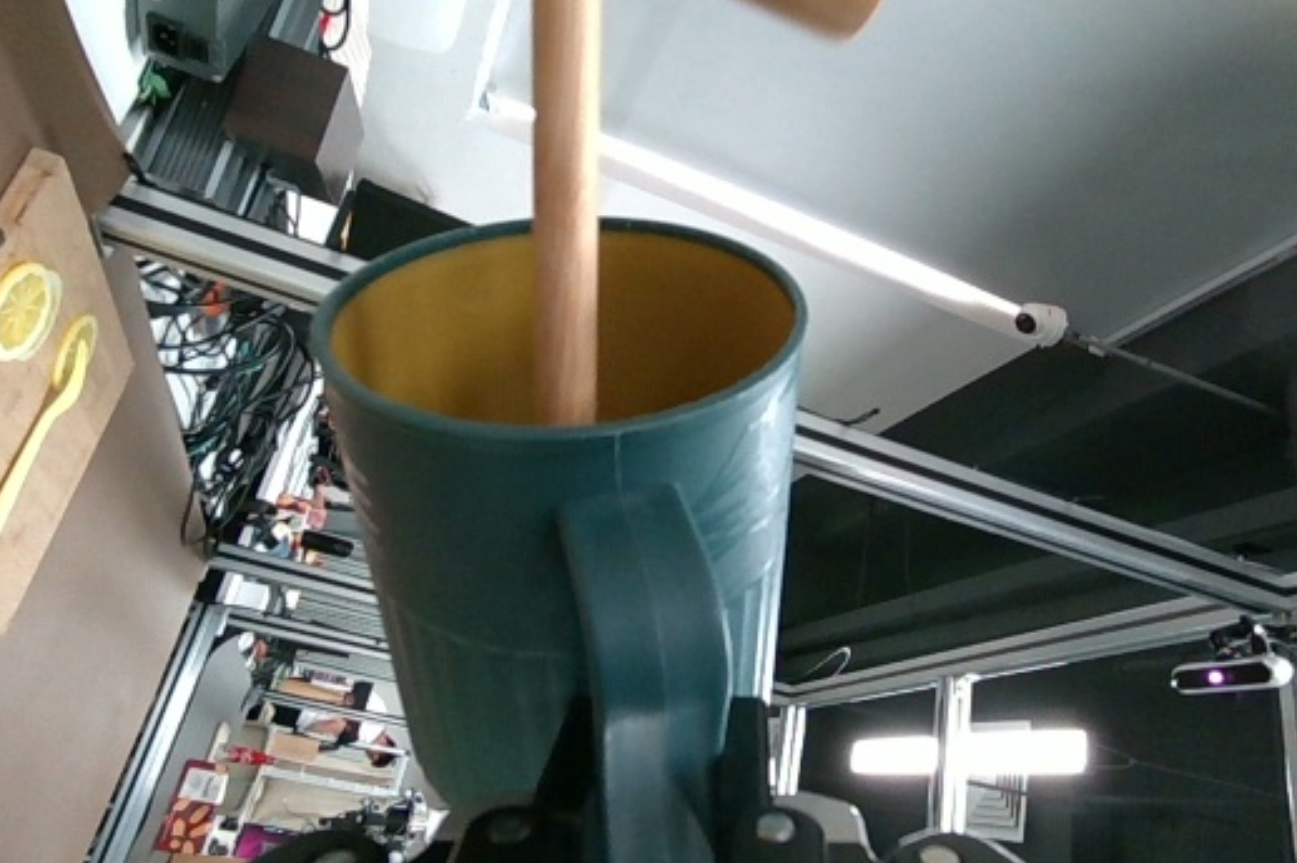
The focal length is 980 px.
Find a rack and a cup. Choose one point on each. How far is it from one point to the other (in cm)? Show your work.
Rack: pixel (573, 146), depth ≈ 14.3 cm
Cup: pixel (560, 523), depth ≈ 13.0 cm
Offset in the image plane ≈ 5.3 cm
Depth offset = 14.3 − 13.0 = 1.3 cm
Distance = √(offset in the image plane² + depth offset²) = √(5.3² + 1.3²) = 5.5 cm
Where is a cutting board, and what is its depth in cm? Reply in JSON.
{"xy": [1, 395], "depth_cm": 58.7}
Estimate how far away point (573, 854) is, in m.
0.125
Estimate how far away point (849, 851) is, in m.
0.121
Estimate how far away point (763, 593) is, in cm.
15.9
